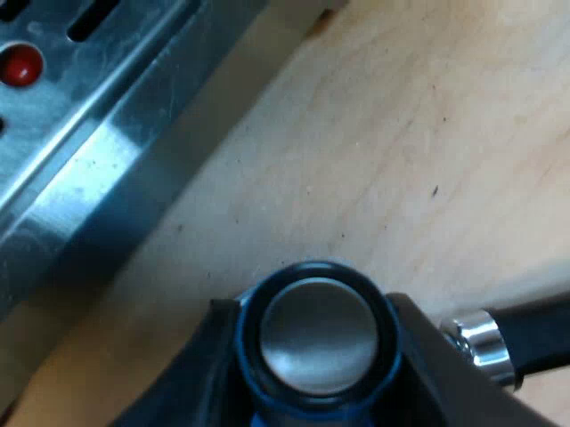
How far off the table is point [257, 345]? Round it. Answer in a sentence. Its height is 7 cm.
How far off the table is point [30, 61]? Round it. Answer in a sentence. It's 5 cm up.
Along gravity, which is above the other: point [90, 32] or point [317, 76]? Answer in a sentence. Point [90, 32] is higher.
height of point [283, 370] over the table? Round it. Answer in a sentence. It's 7 cm up.
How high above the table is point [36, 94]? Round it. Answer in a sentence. It's 5 cm up.
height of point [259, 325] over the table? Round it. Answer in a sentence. Its height is 6 cm.
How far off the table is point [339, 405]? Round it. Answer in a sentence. It's 7 cm up.
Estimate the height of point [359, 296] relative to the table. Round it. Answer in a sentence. Its height is 6 cm.
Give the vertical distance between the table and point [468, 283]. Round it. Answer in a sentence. It's 0 cm up.
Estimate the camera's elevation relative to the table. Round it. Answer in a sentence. It's 15 cm up.
